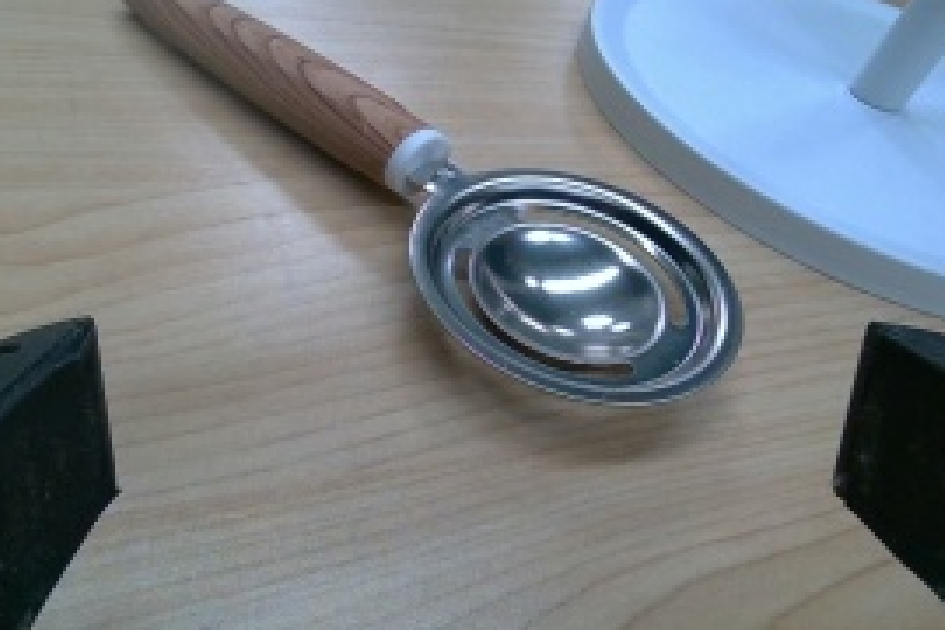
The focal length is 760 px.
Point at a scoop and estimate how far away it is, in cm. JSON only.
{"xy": [572, 285], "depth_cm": 16.5}
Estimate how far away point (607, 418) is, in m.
0.156
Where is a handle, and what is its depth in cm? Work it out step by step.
Pixel: (327, 103)
Edges: (262, 106), (300, 43)
Size in pixels = sqrt((300 - 262)^2 + (106 - 43)^2) = 74 px
True size ≈ 1.9 cm
Depth = focal length * true size / size in pixels = 760 * 1.9 / 74 = 19.5 cm
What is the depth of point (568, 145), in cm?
22.6
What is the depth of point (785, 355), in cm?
17.9
